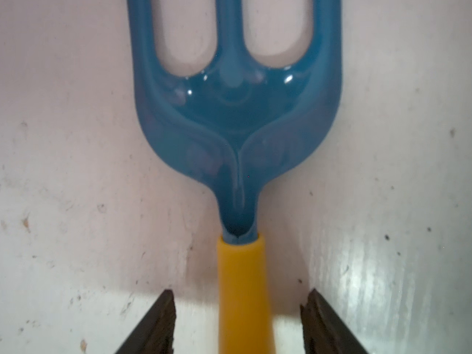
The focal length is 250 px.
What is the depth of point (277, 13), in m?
0.083
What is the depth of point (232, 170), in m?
0.085
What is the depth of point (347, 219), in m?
0.092
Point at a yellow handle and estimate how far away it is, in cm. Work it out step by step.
Position in the image: (245, 338)
Endpoints: (219, 314), (270, 312)
Size in the image = √((270 − 219)² + (314 − 312)²) = 51 px
True size ≈ 1.8 cm
Depth = focal length × true size / size in the image = 250 × 1.8 / 51 = 8.8 cm
